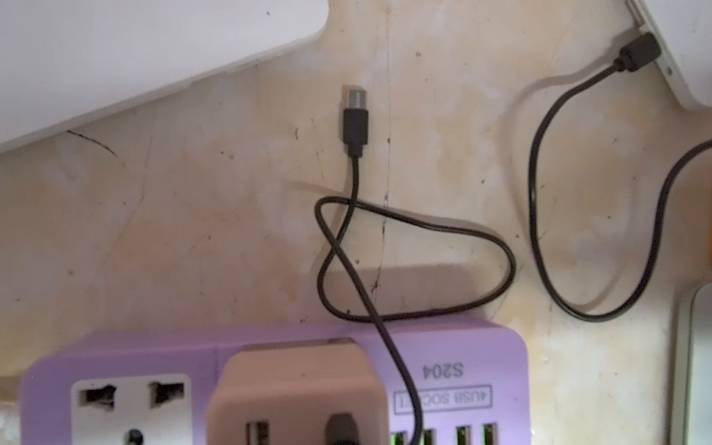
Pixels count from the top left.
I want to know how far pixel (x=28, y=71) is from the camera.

roughly 144 millimeters

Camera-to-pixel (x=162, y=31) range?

roughly 151 millimeters

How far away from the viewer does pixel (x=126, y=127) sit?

roughly 161 millimeters

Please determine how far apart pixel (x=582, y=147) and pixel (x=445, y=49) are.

roughly 69 millimeters

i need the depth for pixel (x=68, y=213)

roughly 157 millimeters

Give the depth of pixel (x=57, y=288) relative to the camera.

roughly 155 millimeters

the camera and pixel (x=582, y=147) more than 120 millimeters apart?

yes

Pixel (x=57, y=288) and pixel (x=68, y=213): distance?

roughly 25 millimeters

